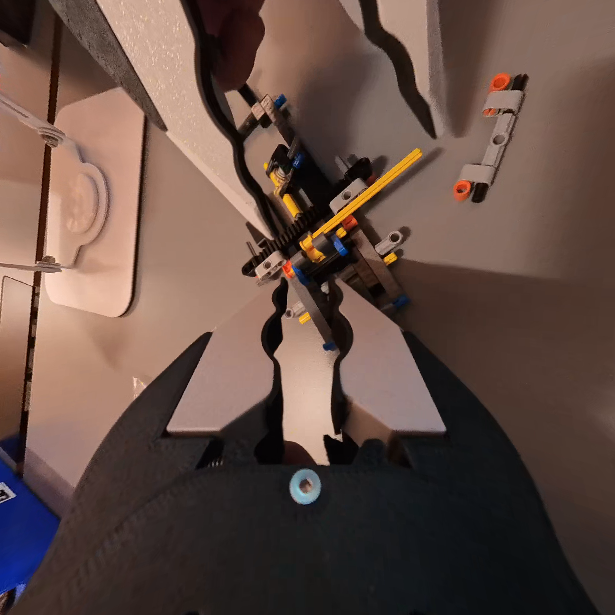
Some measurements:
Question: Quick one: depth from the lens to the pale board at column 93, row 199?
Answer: 261 millimeters.

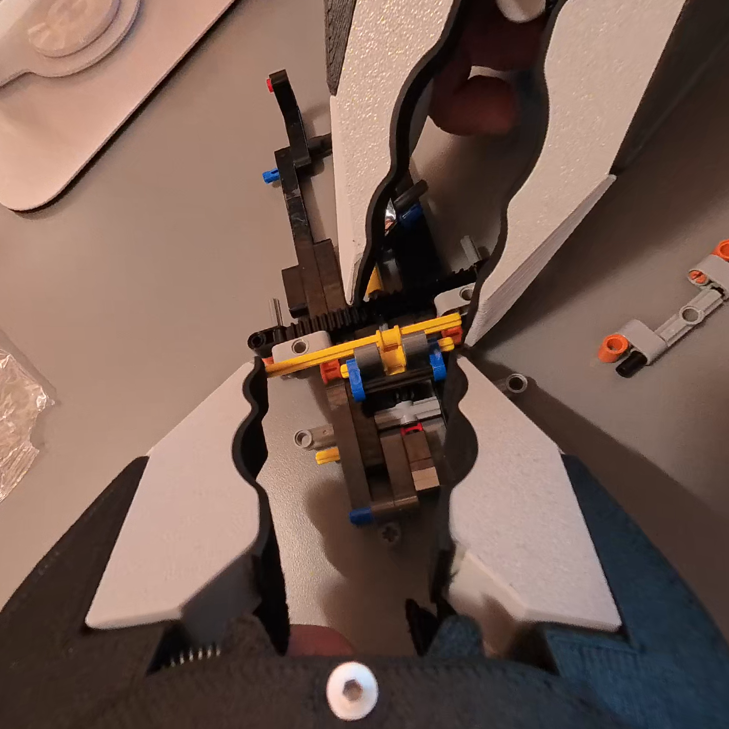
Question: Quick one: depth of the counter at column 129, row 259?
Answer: 212 millimeters.

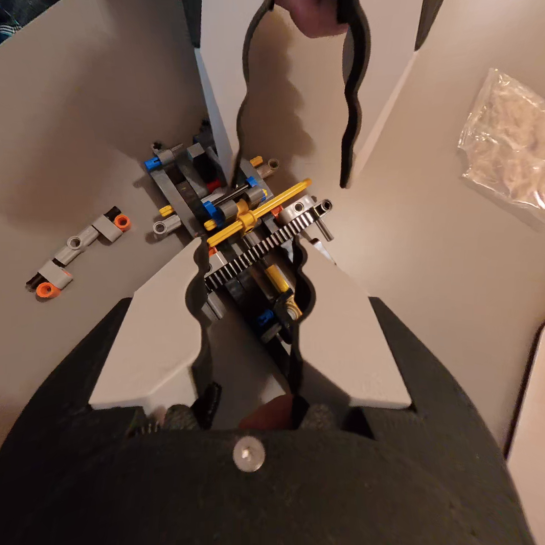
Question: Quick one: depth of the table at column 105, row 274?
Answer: 144 millimeters.

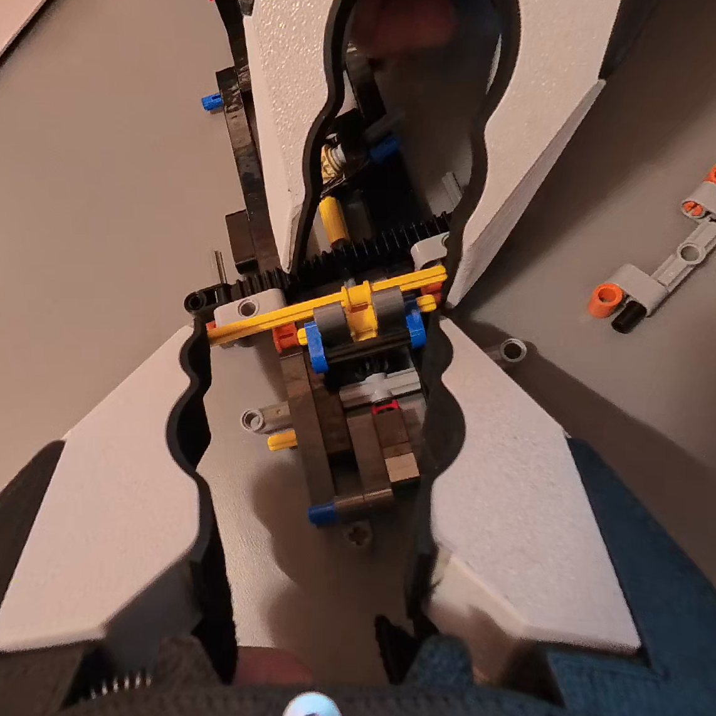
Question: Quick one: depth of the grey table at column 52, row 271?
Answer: 188 millimeters.

